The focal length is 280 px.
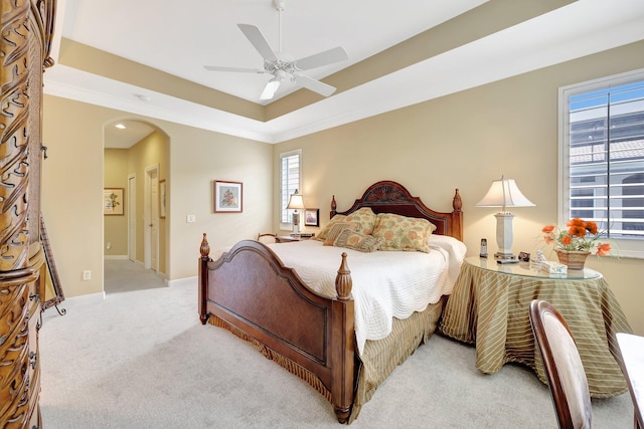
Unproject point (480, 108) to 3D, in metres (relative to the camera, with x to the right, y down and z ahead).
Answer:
(1.73, -1.16, 3.08)

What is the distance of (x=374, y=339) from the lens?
6.04ft

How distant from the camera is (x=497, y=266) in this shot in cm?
231

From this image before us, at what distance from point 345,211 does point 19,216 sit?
381cm

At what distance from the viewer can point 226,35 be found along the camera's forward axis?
2914mm

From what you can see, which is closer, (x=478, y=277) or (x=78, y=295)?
(x=478, y=277)

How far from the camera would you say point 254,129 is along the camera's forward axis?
5180 mm

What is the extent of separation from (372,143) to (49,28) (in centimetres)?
344

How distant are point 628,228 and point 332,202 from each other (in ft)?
10.6

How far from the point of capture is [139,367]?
2195 mm

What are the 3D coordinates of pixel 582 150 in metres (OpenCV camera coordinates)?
(2.31, -0.57, 2.51)

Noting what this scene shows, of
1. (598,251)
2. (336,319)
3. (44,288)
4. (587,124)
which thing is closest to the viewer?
(336,319)

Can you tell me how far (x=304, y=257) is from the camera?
2.46 m

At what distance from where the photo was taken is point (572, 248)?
215 cm

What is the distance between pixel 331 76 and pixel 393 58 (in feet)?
2.97

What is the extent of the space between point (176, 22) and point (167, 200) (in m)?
2.62

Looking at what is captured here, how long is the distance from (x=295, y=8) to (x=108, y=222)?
7141 mm

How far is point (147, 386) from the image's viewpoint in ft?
6.44

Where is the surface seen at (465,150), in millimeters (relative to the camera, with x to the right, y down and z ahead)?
(1619, -727, 3197)

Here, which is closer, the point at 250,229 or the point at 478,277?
the point at 478,277

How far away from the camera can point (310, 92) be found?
4.02 meters

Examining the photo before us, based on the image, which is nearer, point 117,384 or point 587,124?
point 117,384

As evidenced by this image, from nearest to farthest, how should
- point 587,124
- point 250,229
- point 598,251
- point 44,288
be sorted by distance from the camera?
1. point 598,251
2. point 587,124
3. point 44,288
4. point 250,229
